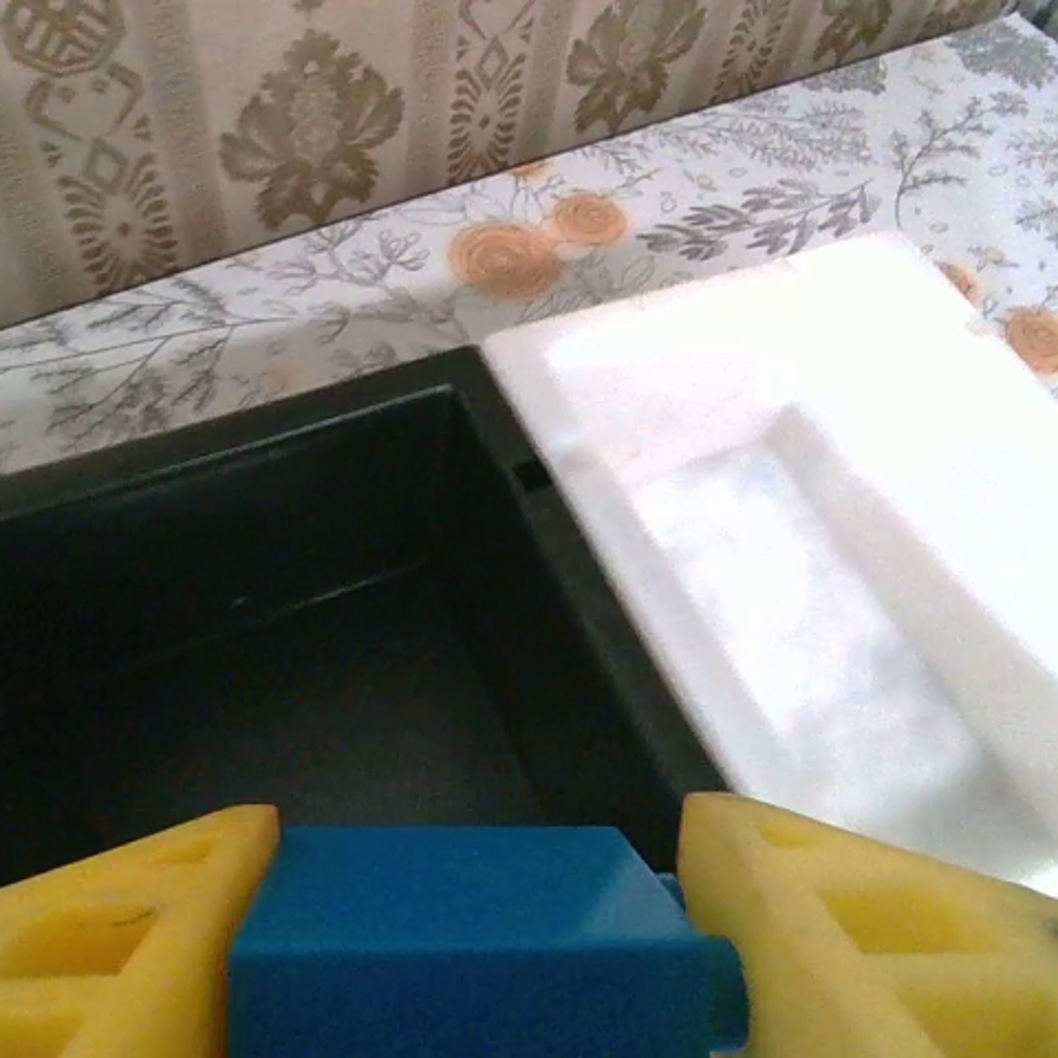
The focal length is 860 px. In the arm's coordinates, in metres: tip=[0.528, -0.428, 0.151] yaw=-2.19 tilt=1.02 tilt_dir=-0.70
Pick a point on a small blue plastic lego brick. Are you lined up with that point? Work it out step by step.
Small blue plastic lego brick: pixel (463, 944)
Where the gripper would land, going straight down: (486, 844)
Error right in the picture ≈ -0.005 m
Error up in the picture ≈ -0.013 m
Picture right, in the arm's axes = (cos(yaw), sin(yaw)) = (cos(-2.19), sin(-2.19)) = (-0.580, -0.814)
Picture up, in the arm's axes = (-sin(yaw), cos(yaw)) = (0.814, -0.580)
Move = error right × picture right + error up × picture up = -0.005 × (-0.580, -0.814) + (-0.013) × (0.814, -0.580) = (-0.008, 0.012) m
New position = tip + move = (0.528, -0.428) + (-0.008, 0.012) = (0.520, -0.416) m
Length of the move = √((-0.008)² + 0.012²) = 0.014 m
Lined up (within 0.02 m)? 0.014 < 0.02, so yes
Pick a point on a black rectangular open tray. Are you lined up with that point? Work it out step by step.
Black rectangular open tray: pixel (578, 644)
Where the gripper would land, going straight down: (486, 844)
Error right in the picture ≈ 0.024 m
Error up in the picture ≈ 0.047 m
Picture right, in the arm's axes = (cos(yaw), sin(yaw)) = (cos(-2.19), sin(-2.19)) = (-0.580, -0.814)
Picture up, in the arm's axes = (-sin(yaw), cos(yaw)) = (0.814, -0.580)
Move = error right × picture right + error up × picture up = 0.024 × (-0.580, -0.814) + 0.047 × (0.814, -0.580) = (0.024, -0.047) m
New position = tip + move = (0.528, -0.428) + (0.024, -0.047) = (0.552, -0.475) m
Length of the move = √(0.024² + (-0.047)²) = 0.053 m
Lined up (within 0.02 m)? 0.053 ≥ 0.02, so no
